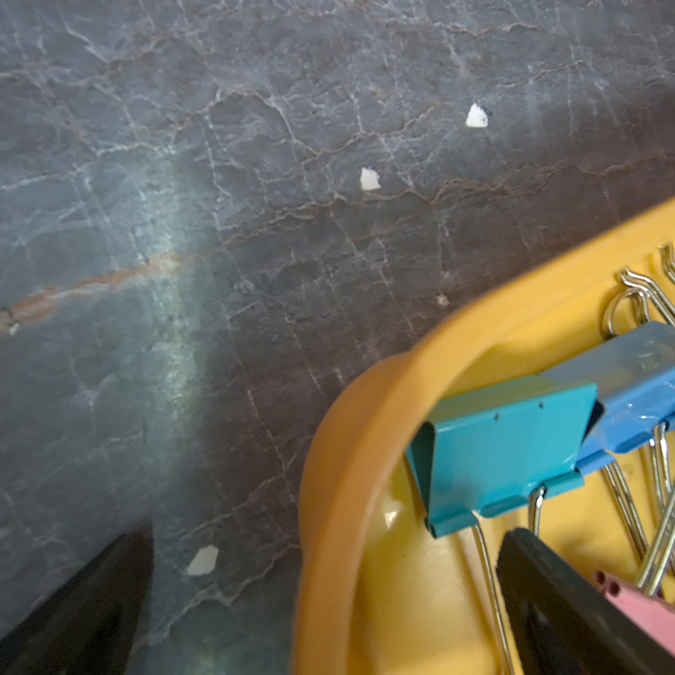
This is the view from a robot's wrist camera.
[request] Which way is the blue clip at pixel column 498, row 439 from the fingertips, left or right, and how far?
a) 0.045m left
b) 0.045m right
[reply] b)
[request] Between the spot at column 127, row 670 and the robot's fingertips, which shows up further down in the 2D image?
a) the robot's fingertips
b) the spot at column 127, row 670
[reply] b)
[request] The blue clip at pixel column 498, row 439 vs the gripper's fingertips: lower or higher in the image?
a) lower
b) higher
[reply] b)
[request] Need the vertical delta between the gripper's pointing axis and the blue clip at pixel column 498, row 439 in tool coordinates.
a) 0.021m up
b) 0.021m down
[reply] a)
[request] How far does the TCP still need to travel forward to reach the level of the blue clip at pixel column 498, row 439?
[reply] 0.014m.
